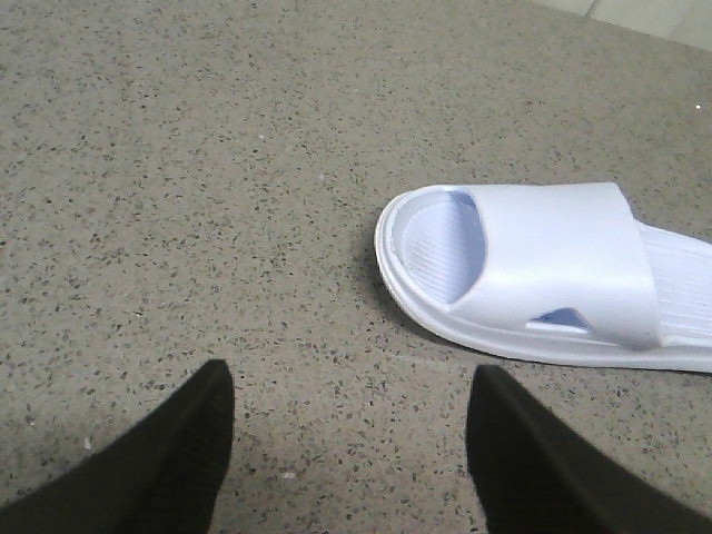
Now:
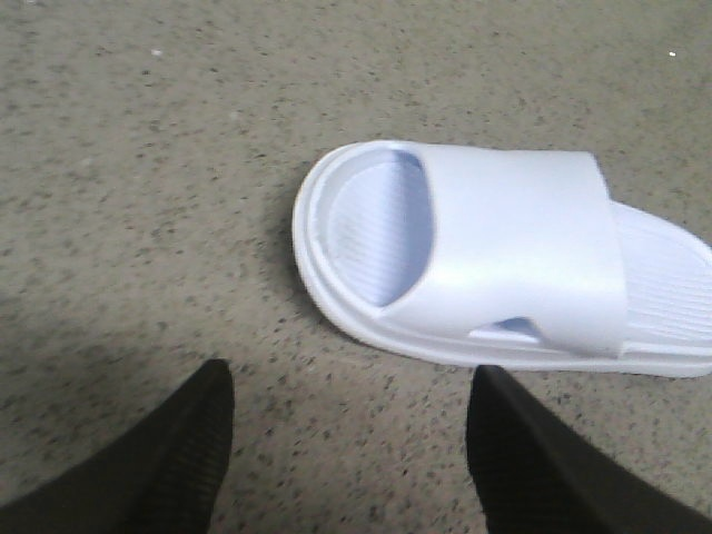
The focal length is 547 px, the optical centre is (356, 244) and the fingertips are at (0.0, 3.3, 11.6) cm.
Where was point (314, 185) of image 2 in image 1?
[388, 216]
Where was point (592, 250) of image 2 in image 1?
[621, 252]
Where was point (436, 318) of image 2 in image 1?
[495, 310]
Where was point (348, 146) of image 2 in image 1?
[412, 191]
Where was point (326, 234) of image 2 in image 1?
[401, 252]
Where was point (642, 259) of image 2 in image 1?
[683, 274]
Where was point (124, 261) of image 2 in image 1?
[253, 280]
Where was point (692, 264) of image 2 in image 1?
out of view
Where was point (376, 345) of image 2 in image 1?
[450, 339]
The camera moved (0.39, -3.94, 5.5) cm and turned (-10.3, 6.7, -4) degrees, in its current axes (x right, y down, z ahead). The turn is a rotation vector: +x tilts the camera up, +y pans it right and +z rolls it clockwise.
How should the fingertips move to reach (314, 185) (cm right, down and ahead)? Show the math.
Match in image 1: (388, 216)
Lens distortion: small
Corrected for the turn = (388, 216) rotated by (10.3, -6.7, 4) degrees = (329, 116)
Parallax in y = 116 − 185 = -69 px
Pixels from centre = 116 − 244 = -128 px
Depth = (focal length × move down − pixels from centre × move ahead) ÷ parallax = (547 × (-3.94) − (-128) × 5.5) ÷ (-69) = (-2155.18 − (-704)) ÷ (-69) = -1451.18 ÷ (-69) = 21.0 cm
Right of the camera = (x − centre x) × depth ÷ focal length = (314 − 356) × 21.0 ÷ 547 = -1.6 cm
Down from the camera = (y − centre y) × depth ÷ focal length = (185 − 244) × 21.0 ÷ 547 = -2.3 cm
From the fingertips = (right, down, depth) − fingertips = (-1.6, -2.3, 21.0) − (0.0, 3.3, 11.6) = (-1.6, -5.6, 9.4) cm
Between the fingers? no
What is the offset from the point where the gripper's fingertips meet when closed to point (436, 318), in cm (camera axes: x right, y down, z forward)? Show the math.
Match in image 1: (495, 310)
Lens distortion: small
Corrected for the turn = (495, 310) rotated by (10.3, -6.7, 4) degrees = (426, 218)
Parallax in y = 218 − 318 = -100 px
Pixels from centre = 218 − 244 = -26 px
Depth = (focal length × move down − pixels from centre × move ahead) ÷ parallax = (547 × (-3.94) − (-26) × 5.5) ÷ (-100) = (-2155.18 − (-143)) ÷ (-100) = -2012.18 ÷ (-100) = 20.1 cm
Right of the camera = (x − centre x) × depth ÷ focal length = (436 − 356) × 20.1 ÷ 547 = 2.9 cm
Down from the camera = (y − centre y) × depth ÷ focal length = (318 − 244) × 20.1 ÷ 547 = 2.7 cm
From the fingertips = (right, down, depth) − fingertips = (2.9, 2.7, 20.1) − (0.0, 3.3, 11.6) = (2.9, -0.6, 8.5) cm
Between the fingers? no
